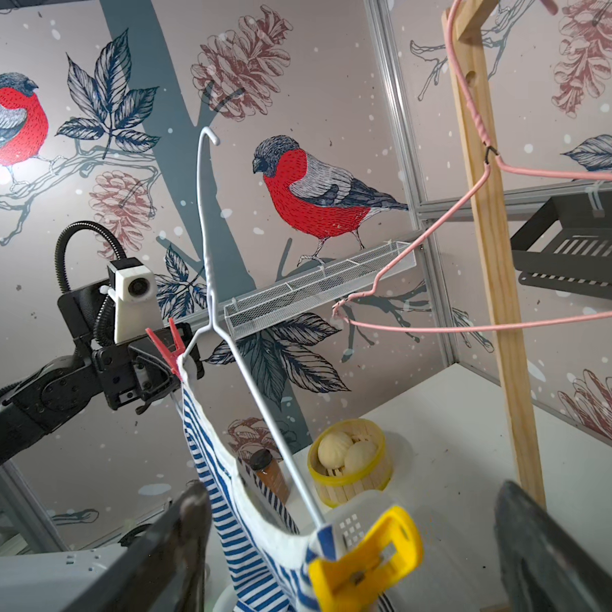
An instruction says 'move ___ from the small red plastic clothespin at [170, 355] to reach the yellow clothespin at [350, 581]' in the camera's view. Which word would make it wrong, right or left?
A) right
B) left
B
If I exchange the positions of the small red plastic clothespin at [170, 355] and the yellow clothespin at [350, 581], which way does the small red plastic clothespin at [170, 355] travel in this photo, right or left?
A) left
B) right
B
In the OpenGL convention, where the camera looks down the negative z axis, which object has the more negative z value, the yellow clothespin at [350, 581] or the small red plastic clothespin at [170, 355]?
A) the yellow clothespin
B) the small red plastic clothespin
B
